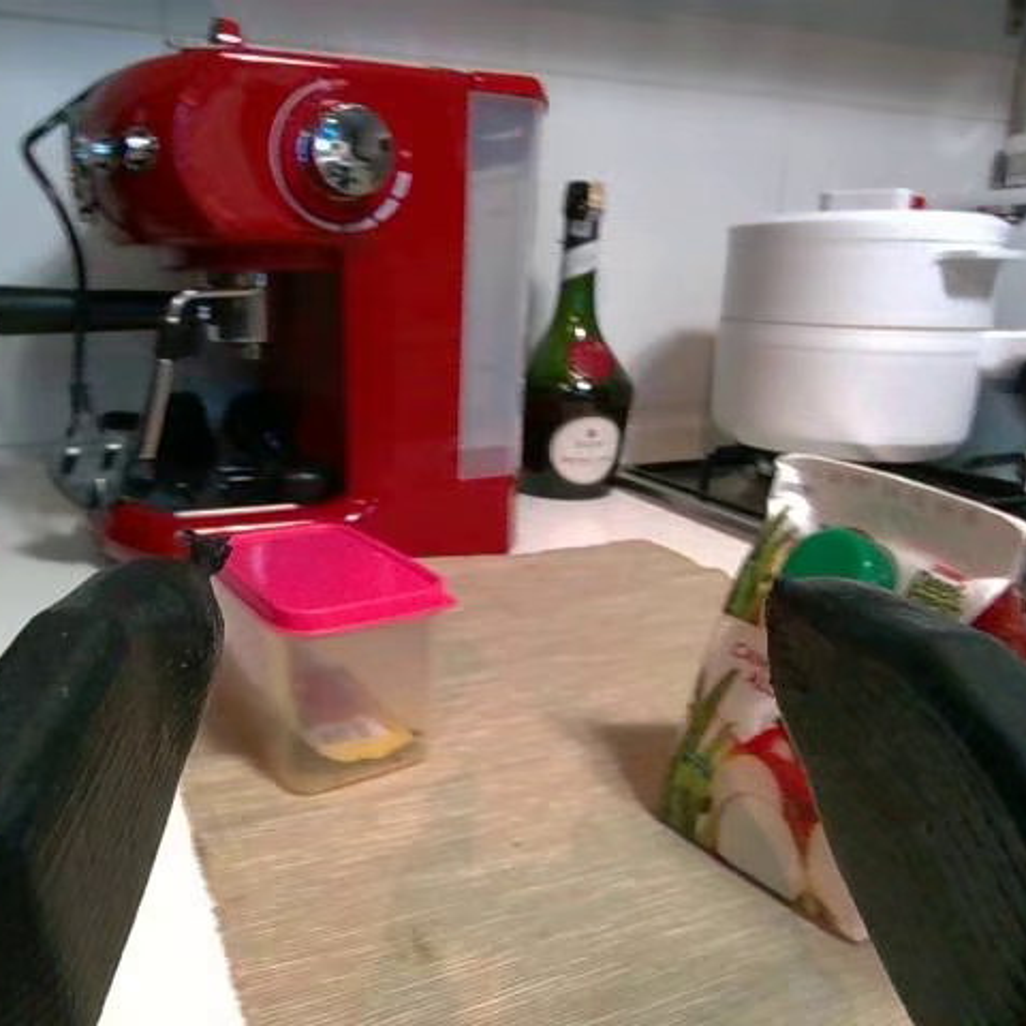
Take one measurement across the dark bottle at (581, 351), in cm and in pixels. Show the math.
Actual size ≈ 23.6 cm
Edge pixels: (572, 496), (592, 182)
Apparent size = √((592 - 572)² + (496 - 182)²) = 315 px
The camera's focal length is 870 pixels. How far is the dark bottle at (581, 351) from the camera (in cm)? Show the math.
Distance = focal length · actual size / apparent size = 870 · 23.6 / 315 = 65.2 cm
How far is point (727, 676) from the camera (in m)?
0.26
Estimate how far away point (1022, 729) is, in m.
0.06
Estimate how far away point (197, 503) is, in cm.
49.7
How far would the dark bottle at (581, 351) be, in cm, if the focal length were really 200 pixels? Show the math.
Distance = focal length · actual size / apparent size = 200 · 23.6 / 315 = 15.0 cm
